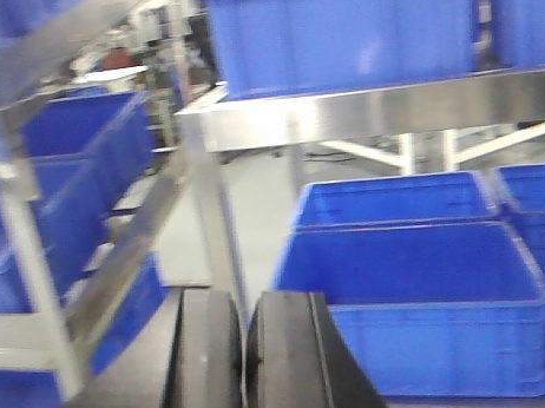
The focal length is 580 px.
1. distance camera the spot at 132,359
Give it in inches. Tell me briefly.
3.5 inches or so.
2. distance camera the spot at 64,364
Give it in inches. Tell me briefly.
35.2 inches or so.
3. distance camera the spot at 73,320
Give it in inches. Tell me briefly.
35.6 inches or so.
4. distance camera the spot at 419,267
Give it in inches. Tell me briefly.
46.7 inches or so.
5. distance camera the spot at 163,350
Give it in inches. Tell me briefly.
3.6 inches or so.
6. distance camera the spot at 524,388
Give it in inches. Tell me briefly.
35.9 inches or so.
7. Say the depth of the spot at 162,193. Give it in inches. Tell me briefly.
Estimated at 48.4 inches.
